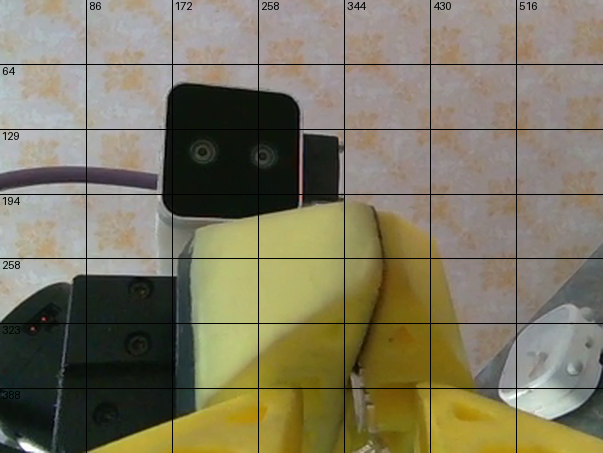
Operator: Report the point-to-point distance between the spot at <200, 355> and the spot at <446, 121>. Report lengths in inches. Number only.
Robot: 25.4
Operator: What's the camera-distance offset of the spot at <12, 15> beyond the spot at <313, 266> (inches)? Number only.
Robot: 23.5
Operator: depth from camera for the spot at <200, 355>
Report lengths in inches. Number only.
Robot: 3.9
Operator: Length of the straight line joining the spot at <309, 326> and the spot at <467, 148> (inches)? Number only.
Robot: 25.7
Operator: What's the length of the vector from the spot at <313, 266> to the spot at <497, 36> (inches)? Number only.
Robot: 26.7
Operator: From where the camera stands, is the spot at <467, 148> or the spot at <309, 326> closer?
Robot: spot at <309, 326>
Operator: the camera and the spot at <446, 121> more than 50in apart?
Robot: No
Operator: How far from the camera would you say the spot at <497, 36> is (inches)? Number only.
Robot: 26.9
